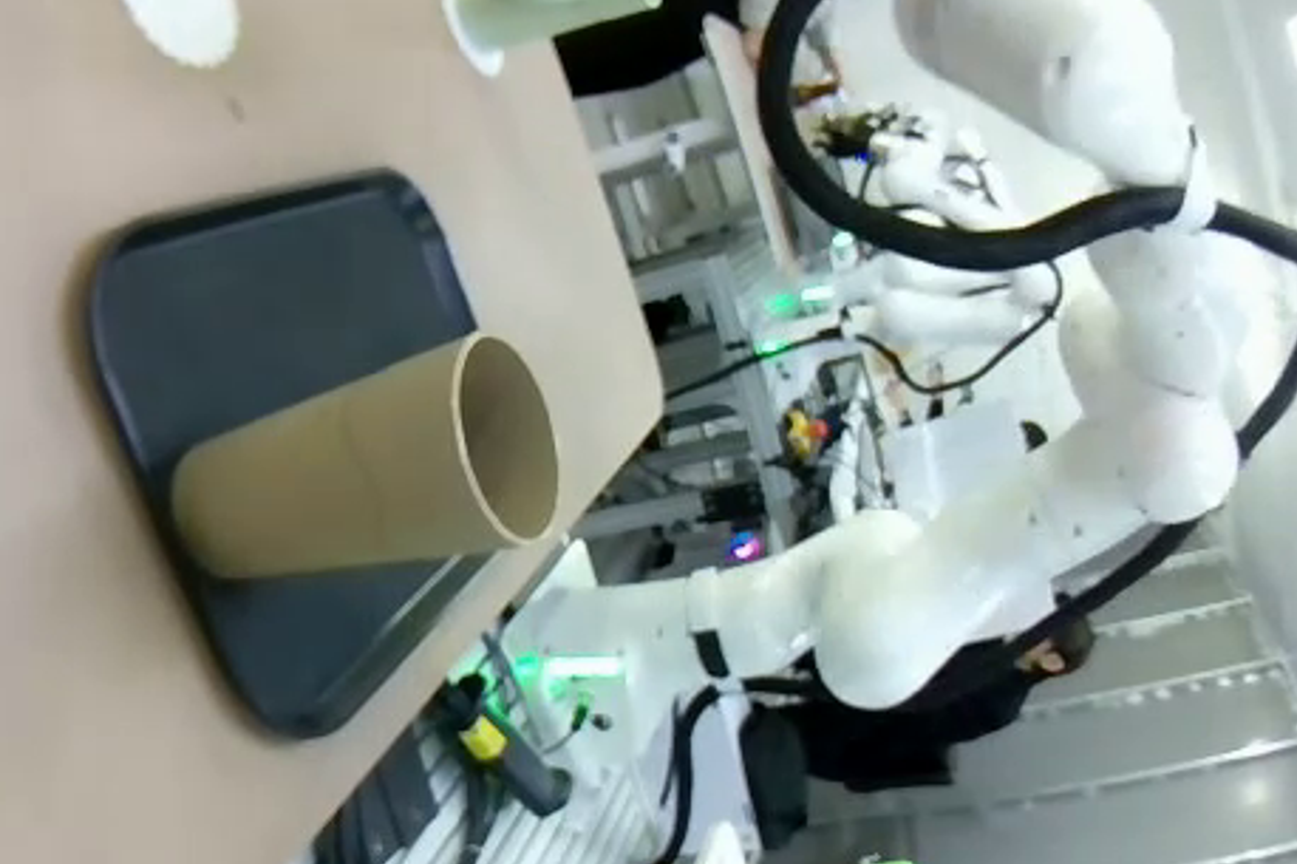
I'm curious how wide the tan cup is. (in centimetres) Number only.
7.1
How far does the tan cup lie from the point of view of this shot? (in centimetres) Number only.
36.9
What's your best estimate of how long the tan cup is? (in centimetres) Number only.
16.5
